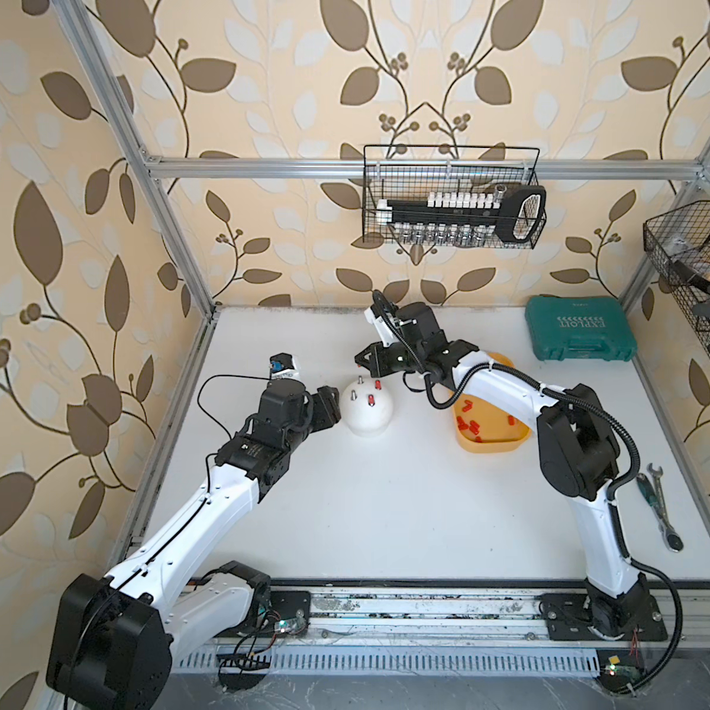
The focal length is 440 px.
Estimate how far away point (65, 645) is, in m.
0.40
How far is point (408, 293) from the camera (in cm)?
123.4
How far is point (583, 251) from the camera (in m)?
1.13
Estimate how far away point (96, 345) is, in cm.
80.1
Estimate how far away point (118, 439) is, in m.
0.88
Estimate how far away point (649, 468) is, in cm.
92.7
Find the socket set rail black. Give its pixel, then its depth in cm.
(516, 214), 85.6 cm
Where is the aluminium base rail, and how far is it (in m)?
(345, 632), 0.737 m
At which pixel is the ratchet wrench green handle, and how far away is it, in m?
(651, 486), 0.893 m
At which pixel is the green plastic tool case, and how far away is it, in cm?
(562, 328), 112.5 cm
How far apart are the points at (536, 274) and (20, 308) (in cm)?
109.6
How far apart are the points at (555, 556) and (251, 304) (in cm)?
98.6
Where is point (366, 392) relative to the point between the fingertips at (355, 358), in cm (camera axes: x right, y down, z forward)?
2.4, 7.1, -2.6
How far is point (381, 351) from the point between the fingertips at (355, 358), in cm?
10.7
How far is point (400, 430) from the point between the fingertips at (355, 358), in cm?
20.1
